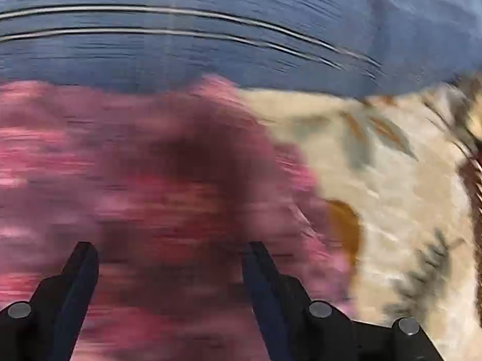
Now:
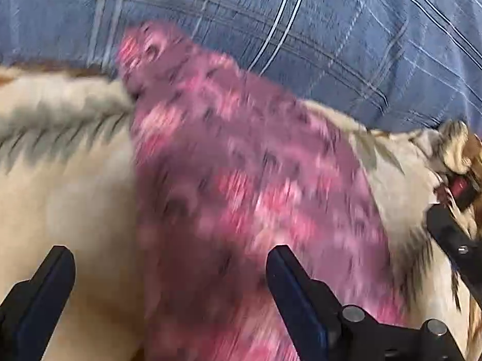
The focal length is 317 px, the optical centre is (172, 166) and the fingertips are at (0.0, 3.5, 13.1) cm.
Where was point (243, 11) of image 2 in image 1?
[103, 5]
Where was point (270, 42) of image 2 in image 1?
[161, 32]
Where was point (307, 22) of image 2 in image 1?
out of view
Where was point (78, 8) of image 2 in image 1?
out of view
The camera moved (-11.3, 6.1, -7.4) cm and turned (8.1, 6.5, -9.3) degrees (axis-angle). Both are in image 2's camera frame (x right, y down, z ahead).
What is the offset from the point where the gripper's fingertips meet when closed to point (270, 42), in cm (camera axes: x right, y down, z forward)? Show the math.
Same point in image 1: (161, 32)
Lens distortion: significant, but it mostly cancels in the depth
Corrected for the turn = (161, 32) rotated by (-8.1, -6.5, 9.3) degrees = (144, 78)
Disparity in x = 144 - 270 = -126 px
Pixels from centre = 144 - 172 = -28 px
Depth = (focal length * move right - pixels from centre * move ahead) / disparity = (317 * (-11.3) - (-28) * (-7.4)) / (-126) = (-3582.1 - 207.2) / (-126) = -3789.3 / (-126) = 30.1 cm
Right of the camera ~ 10.2 cm
Down from the camera ~ -12.9 cm
Offset = (right, down, depth) - fingertips = (10.2, -12.9, 30.1) - (0.0, 3.5, 13.1) = (10.2, -16.4, 17.0) cm
Would the fingertips close on that exact spot? no
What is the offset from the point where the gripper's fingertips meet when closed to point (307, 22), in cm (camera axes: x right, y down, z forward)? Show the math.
Same point in image 1: out of view, so can't triangulate
Depth ~ 27.6 cm
Right of the camera ~ 13.7 cm
Down from the camera ~ -14.6 cm
Offset = (right, down, depth) - fingertips = (13.7, -14.6, 27.6) - (0.0, 3.5, 13.1) = (13.7, -18.1, 14.5) cm
Would the fingertips close on that exact spot? no
